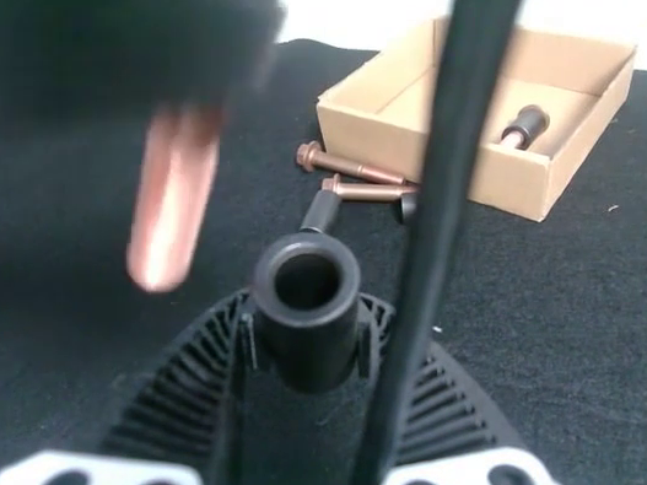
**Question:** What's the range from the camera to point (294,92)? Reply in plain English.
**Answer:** The distance between the lens and point (294,92) is 0.448 metres.

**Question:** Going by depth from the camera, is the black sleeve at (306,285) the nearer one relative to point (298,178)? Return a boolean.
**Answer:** True

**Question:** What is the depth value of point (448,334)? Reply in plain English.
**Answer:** From the viewpoint of this photo, point (448,334) is 0.274 metres away.

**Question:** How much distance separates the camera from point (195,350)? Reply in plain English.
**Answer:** Along the camera's viewing axis, point (195,350) is 0.103 metres out.

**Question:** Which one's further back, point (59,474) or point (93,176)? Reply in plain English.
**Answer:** Seen from the camera, of point (59,474) and point (93,176) the further one is point (93,176).

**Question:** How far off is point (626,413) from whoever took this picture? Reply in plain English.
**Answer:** Point (626,413) is at a depth of 0.230 metres.

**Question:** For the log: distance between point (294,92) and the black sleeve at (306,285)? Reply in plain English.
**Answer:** The distance separating point (294,92) and the black sleeve at (306,285) is roughly 0.362 metres.

